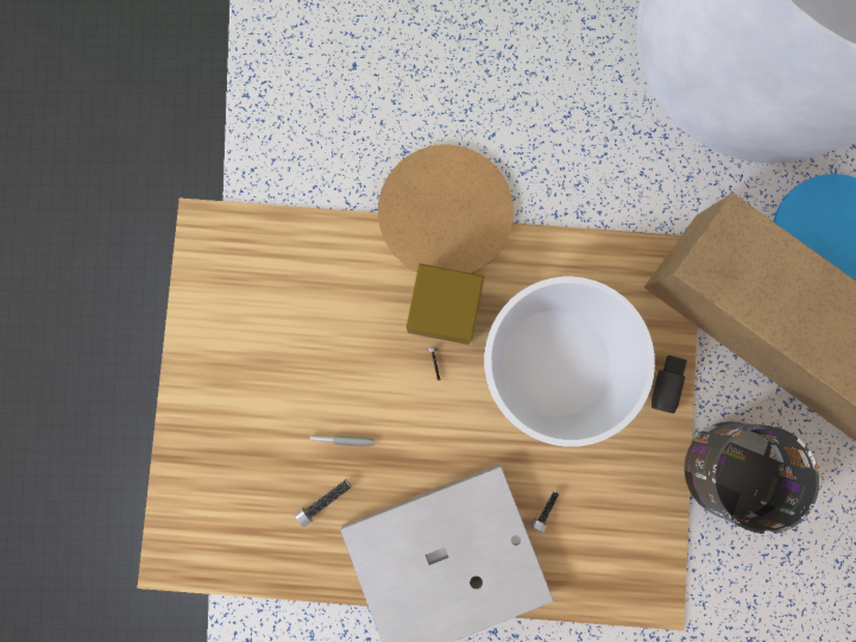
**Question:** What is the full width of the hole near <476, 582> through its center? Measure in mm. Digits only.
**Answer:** 9

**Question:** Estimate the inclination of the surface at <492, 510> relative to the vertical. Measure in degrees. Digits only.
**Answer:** 90

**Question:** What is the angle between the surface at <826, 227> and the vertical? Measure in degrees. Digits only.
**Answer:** 90

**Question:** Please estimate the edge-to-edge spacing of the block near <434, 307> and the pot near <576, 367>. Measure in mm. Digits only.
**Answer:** 9

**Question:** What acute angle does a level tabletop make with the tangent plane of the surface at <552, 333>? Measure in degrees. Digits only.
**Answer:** 0

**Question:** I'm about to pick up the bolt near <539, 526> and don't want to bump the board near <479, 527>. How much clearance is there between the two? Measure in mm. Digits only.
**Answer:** 5

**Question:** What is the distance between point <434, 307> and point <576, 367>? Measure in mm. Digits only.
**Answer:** 121

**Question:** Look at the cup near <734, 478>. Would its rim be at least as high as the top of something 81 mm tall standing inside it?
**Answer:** No

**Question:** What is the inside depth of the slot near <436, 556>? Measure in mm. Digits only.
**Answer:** 8

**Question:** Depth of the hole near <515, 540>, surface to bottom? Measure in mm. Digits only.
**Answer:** 5

